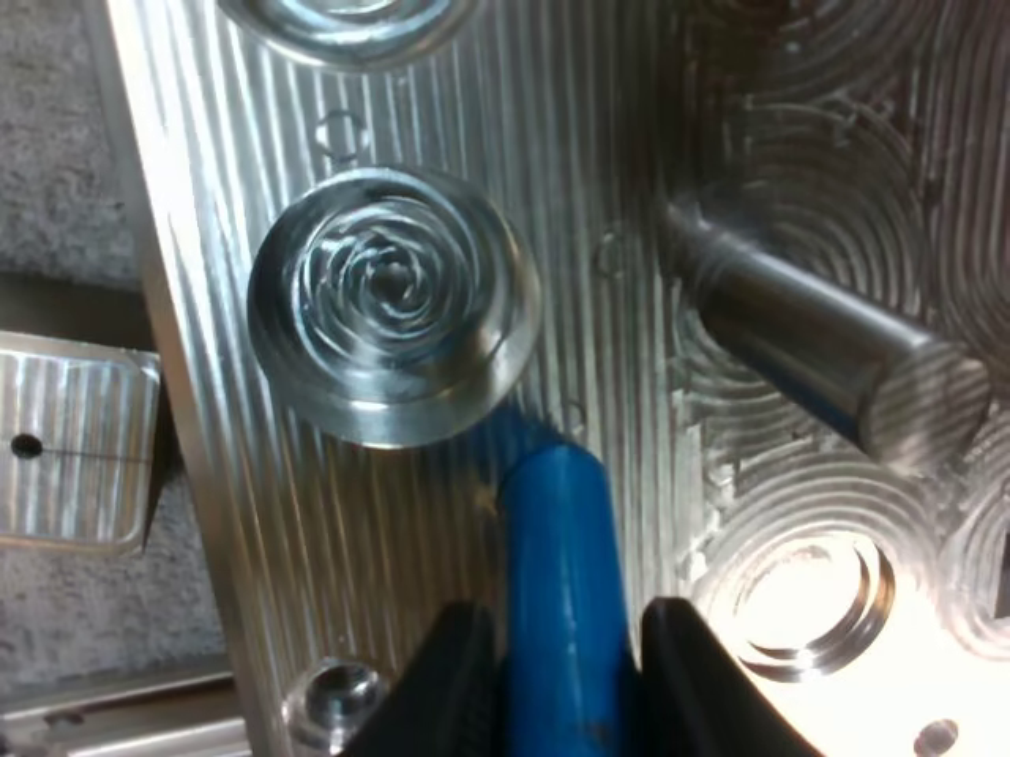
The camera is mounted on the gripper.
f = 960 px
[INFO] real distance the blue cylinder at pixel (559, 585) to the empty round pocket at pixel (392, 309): 5 centimeters
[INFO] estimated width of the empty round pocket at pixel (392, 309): 4 centimeters
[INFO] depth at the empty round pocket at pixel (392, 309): 14 centimeters
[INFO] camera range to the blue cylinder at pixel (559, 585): 11 centimeters
